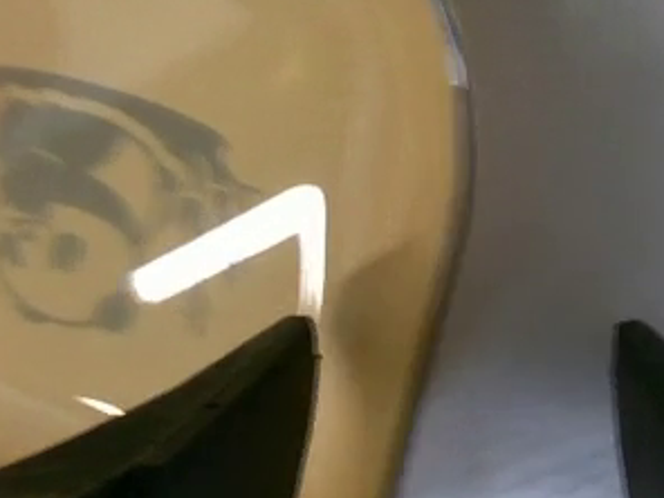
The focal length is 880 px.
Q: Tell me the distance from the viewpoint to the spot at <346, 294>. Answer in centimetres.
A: 16.3 centimetres
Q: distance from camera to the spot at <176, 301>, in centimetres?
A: 17.6 centimetres
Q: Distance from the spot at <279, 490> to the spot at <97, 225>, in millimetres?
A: 73 millimetres
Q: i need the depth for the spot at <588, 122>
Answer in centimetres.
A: 14.0 centimetres
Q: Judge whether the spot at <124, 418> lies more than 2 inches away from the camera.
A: yes
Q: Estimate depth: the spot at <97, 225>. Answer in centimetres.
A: 17.8 centimetres
